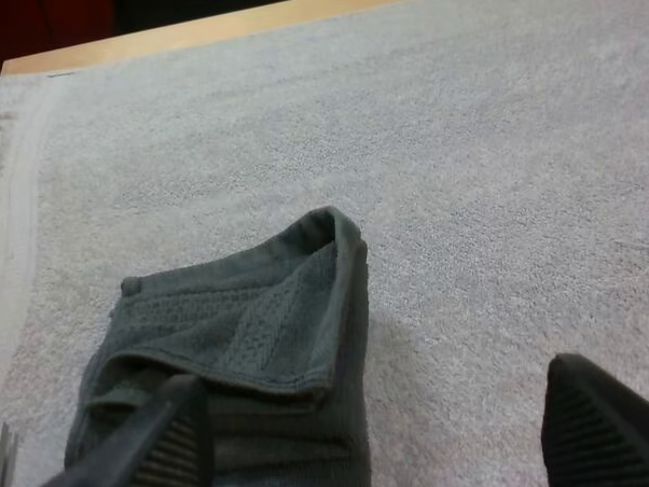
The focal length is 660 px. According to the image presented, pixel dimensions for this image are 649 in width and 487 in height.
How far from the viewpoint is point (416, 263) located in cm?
34.7

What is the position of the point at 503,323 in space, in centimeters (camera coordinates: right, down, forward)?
(8.7, 3.9, 31.5)

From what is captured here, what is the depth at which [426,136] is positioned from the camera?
408 mm

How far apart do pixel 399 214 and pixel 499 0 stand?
0.736 ft

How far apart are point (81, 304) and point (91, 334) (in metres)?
0.023

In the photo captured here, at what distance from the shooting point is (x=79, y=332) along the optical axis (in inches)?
13.53

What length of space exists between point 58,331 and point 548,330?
24.6 cm

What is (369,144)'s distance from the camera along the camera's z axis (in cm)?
40.8

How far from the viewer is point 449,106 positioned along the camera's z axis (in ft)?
1.390

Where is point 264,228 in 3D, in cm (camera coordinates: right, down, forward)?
(-3.4, -0.8, 37.2)

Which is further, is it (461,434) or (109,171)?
(109,171)

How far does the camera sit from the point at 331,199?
0.381 metres

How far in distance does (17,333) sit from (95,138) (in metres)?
0.155

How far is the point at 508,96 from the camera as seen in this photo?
1.387ft

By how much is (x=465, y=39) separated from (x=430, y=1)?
5.6cm

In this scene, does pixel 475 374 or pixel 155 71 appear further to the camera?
pixel 155 71

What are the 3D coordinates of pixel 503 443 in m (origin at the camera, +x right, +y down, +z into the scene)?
(0.076, 0.085, 0.277)

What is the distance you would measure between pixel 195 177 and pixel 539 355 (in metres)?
0.228

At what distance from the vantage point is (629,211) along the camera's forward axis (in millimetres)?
348

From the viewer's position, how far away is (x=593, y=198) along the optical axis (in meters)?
0.358
